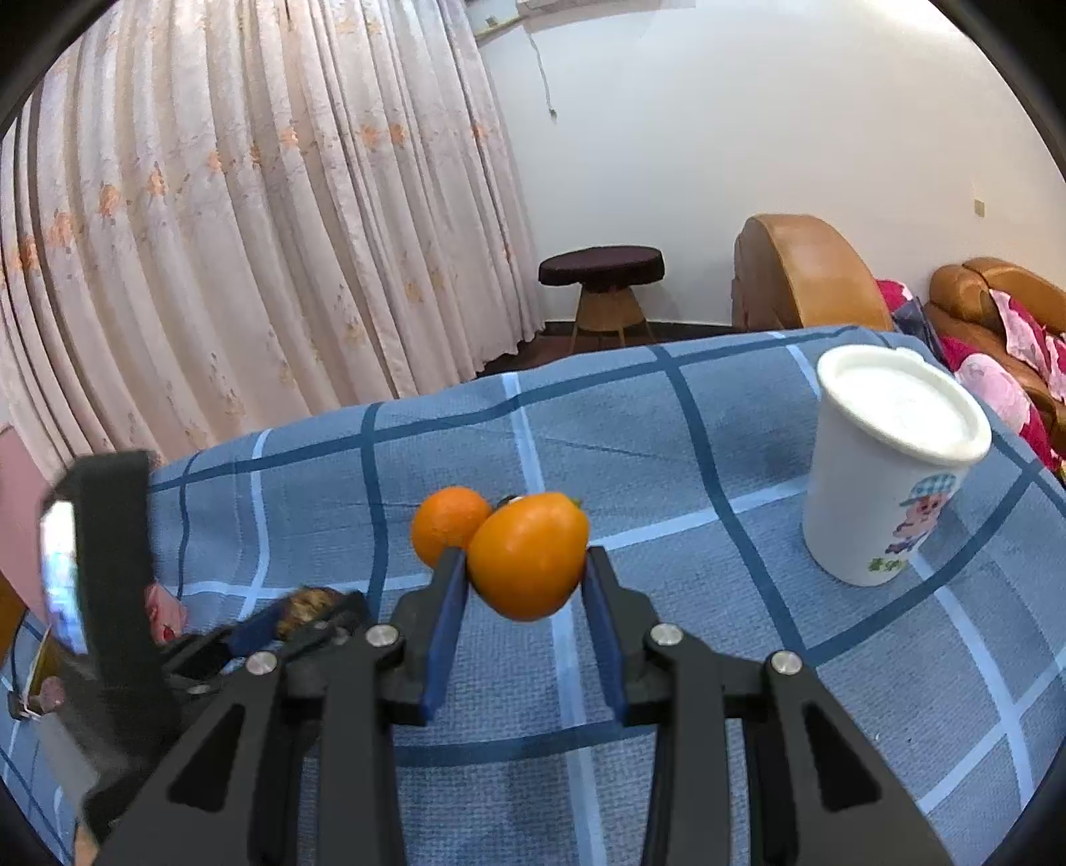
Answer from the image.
What's the grasp width for the larger orange at [527, 554], in centimeters? -> 3.2
What distance is there between the small round orange citrus fruit at [450, 515] and the larger orange at [527, 554], in centimeters? -> 11.0
